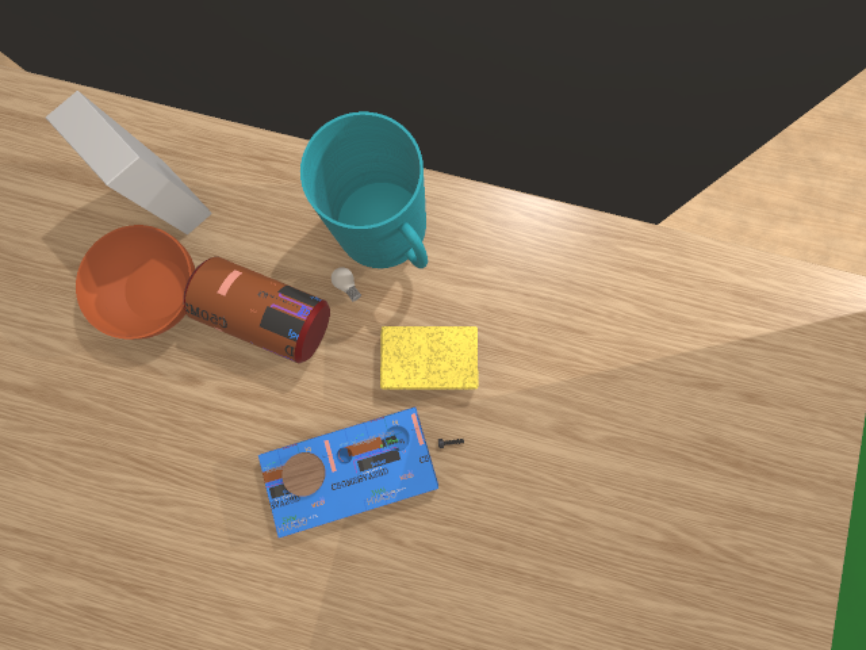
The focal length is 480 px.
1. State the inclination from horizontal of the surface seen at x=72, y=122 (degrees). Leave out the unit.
0
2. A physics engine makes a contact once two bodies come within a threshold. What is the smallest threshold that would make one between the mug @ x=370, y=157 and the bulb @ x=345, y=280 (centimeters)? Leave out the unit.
1.2
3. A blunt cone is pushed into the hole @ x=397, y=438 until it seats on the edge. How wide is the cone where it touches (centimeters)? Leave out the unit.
2.4
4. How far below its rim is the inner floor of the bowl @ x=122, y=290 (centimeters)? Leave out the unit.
3.7
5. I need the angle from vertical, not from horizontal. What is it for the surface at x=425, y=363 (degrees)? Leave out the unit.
90
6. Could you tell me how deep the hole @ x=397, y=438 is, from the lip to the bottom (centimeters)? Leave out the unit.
0.7
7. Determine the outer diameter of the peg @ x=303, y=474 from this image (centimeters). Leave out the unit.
4.0
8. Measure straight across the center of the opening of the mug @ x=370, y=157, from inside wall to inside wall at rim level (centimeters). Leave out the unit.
9.3
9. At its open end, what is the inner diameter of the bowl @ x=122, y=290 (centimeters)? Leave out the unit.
10.9
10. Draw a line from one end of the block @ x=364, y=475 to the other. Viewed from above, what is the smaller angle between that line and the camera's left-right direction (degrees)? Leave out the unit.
17
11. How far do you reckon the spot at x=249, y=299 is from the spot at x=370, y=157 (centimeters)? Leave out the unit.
17.5
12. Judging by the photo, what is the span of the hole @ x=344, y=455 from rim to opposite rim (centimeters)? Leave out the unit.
1.6
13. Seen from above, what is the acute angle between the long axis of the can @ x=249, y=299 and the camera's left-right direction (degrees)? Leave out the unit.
22
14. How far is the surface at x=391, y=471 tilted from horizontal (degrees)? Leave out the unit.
0
